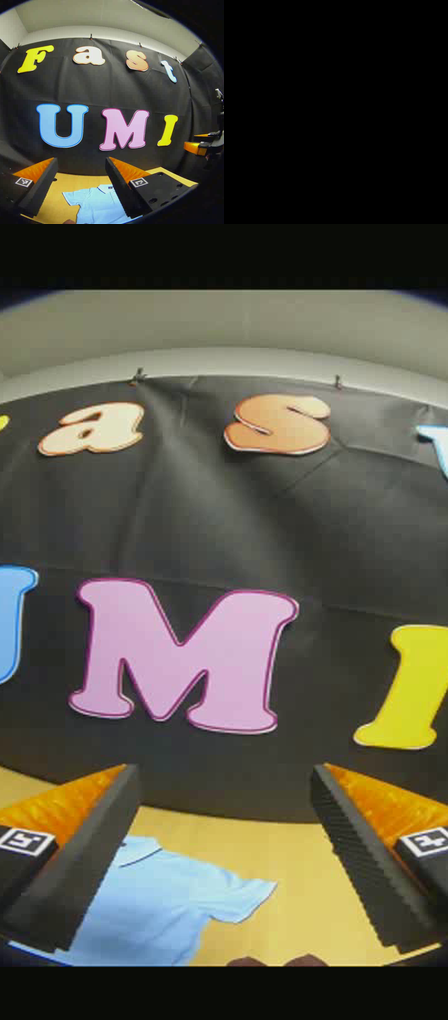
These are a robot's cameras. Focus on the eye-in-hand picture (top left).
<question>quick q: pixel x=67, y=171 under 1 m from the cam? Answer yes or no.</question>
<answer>yes</answer>
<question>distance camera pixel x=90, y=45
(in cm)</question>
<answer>65.2 cm</answer>
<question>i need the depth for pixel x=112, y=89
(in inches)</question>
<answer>25.2 in</answer>
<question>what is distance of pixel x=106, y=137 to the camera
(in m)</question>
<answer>0.620 m</answer>
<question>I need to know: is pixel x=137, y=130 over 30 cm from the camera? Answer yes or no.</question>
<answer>yes</answer>
